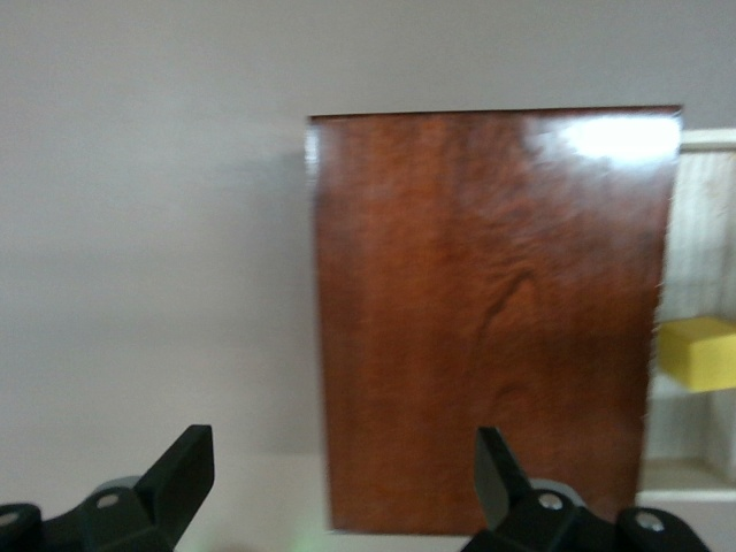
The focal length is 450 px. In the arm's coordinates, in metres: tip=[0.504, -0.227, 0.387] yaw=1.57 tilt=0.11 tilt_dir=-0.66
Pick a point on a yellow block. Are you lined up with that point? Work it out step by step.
Yellow block: at (696, 345)
Spot straight below the gripper: (373, 321)
Error right in the picture ≈ 0.272 m
Error up in the picture ≈ -0.034 m
Picture right, in the arm's axes = (cos(yaw), sin(yaw)) = (cos(1.57), sin(1.57)) = (0.001, 1.000)
Picture up, in the arm's axes = (-sin(yaw), cos(yaw)) = (-1.000, 0.001)
Move = error right × picture right + error up × picture up = 0.272 × (0.001, 1.000) + (-0.034) × (-1.000, 0.001) = (0.034, 0.272) m
New position = tip + move = (0.504, -0.227) + (0.034, 0.272) = (0.538, 0.045) m
Distance to move = √(0.034² + 0.272²) = 0.274 m
Lined up (within 0.02 m)? 0.274 ≥ 0.02, so no
